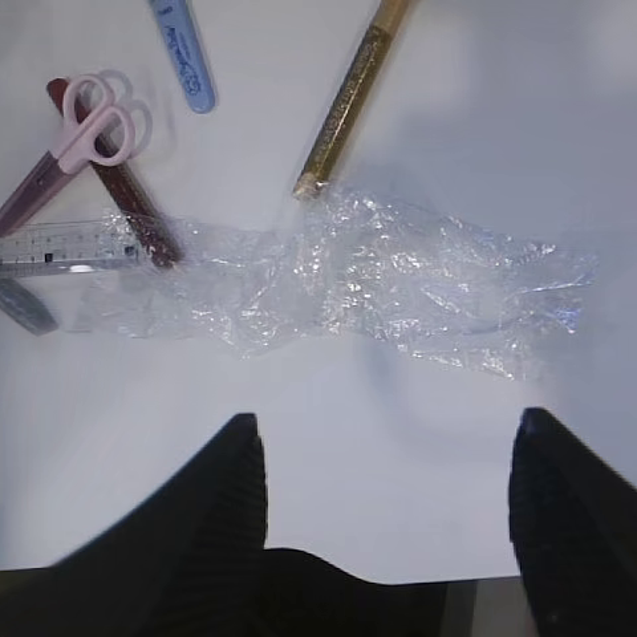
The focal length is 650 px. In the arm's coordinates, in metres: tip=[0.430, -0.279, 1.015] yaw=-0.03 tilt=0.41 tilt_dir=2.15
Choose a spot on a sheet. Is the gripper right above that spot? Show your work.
Sheet: pixel (362, 284)
Spot straight below the gripper: (480, 301)
Gap right in the picture ~ -0.063 m
Gap up in the picture ~ 0.008 m
Picture right, in the arm's axes = (cos(yaw), sin(yaw)) = (cos(-0.03), sin(-0.03)) = (1.000, -0.030)
Picture up, in the arm's axes = (-sin(yaw), cos(yaw)) = (0.030, 1.000)
Move = gap right * picture right + gap up * picture up = -0.063 * (1.000, -0.030) + 0.008 * (0.030, 1.000) = (-0.063, 0.010) m
Goal = tip + move = (0.430, -0.279) + (-0.063, 0.010) = (0.367, -0.269) m
Distance to move = sqrt((-0.063)**2 + 0.010**2) = 0.064 m
Lined up (within 0.02 m)? 0.064 >= 0.02, so no
